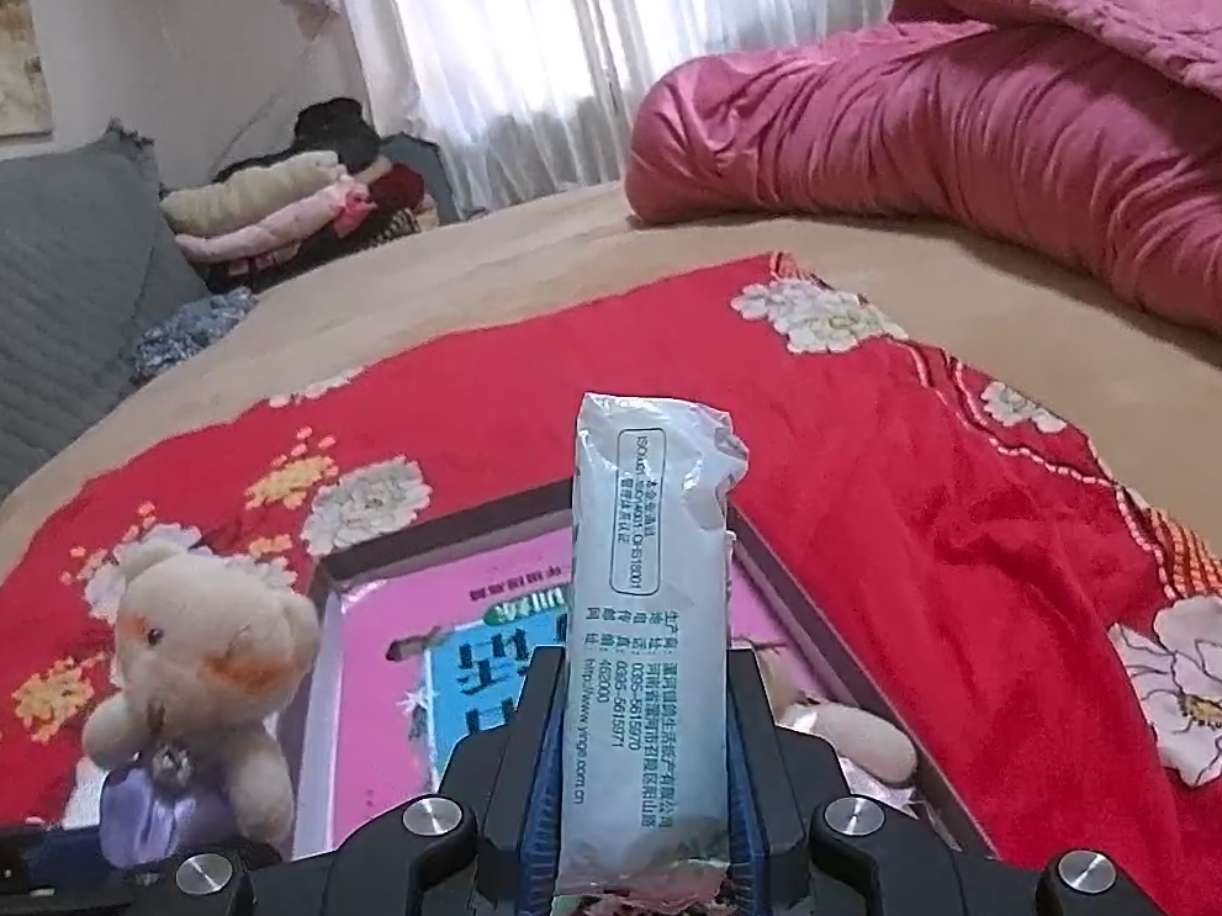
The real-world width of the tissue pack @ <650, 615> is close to 0.9 inches.
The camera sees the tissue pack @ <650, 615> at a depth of 4.2 inches.
